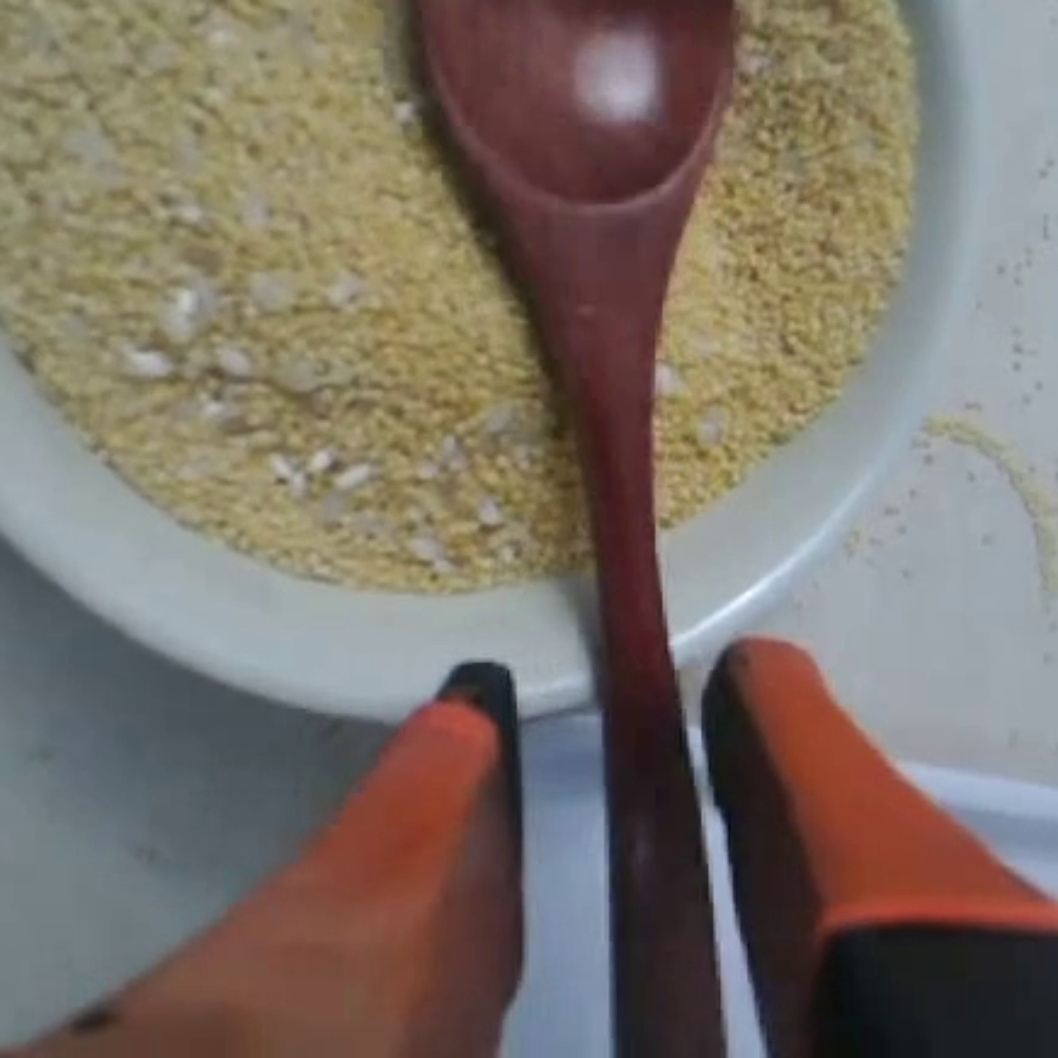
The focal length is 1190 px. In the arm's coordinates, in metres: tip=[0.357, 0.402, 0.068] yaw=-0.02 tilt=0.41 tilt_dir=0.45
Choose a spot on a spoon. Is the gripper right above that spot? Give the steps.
Spoon: pixel (576, 13)
Where the gripper would land: (583, 711)
Gap right in the picture: about 0.004 m
Gap up in the picture: about 0.077 m
Picture right, in the arm's axes = (cos(yaw), sin(yaw)) = (cos(-0.02), sin(-0.02)) = (1.000, -0.020)
Picture up, in the arm's axes = (-sin(yaw), cos(yaw)) = (0.020, 1.000)
Move = gap right * picture right + gap up * picture up = 0.004 * (1.000, -0.020) + 0.077 * (0.020, 1.000) = (0.006, 0.077) m
Target = tip + move = (0.357, 0.402) + (0.006, 0.077) = (0.363, 0.479) m
Distance to move = sqrt(0.006^2 + 0.077^2) = 0.077 m
Lined up (within 0.02 m)? 0.077 >= 0.02, so no
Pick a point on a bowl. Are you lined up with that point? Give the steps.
Bowl: pixel (321, 646)
Where the gripper would land: (583, 711)
Gap right in the picture: about -0.026 m
Gap up in the picture: about 0.005 m
Picture right, in the arm's axes = (cos(yaw), sin(yaw)) = (cos(-0.02), sin(-0.02)) = (1.000, -0.020)
Picture up, in the arm's axes = (-sin(yaw), cos(yaw)) = (0.020, 1.000)
Move = gap right * picture right + gap up * picture up = -0.026 * (1.000, -0.020) + 0.005 * (0.020, 1.000) = (-0.026, 0.006) m
Target = tip + move = (0.357, 0.402) + (-0.026, 0.006) = (0.331, 0.408) m
Distance to move = sqrt((-0.026)^2 + 0.006^2) = 0.027 m
Lined up (within 0.02 m)? 0.027 >= 0.02, so no
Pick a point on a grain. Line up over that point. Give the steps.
Grain: pixel (236, 268)
Where the gripper would land: (583, 711)
Gap right in the picture: about -0.034 m
Gap up in the picture: about 0.047 m
Picture right, in the arm's axes = (cos(yaw), sin(yaw)) = (cos(-0.02), sin(-0.02)) = (1.000, -0.020)
Picture up, in the arm's axes = (-sin(yaw), cos(yaw)) = (0.020, 1.000)
Move = gap right * picture right + gap up * picture up = -0.034 * (1.000, -0.020) + 0.047 * (0.020, 1.000) = (-0.033, 0.048) m
Target = tip + move = (0.357, 0.402) + (-0.033, 0.048) = (0.324, 0.450) m
Distance to move = sqrt((-0.033)^2 + 0.048^2) = 0.058 m
Lined up before the move (within 0.02 m)? 0.058 >= 0.02, so no
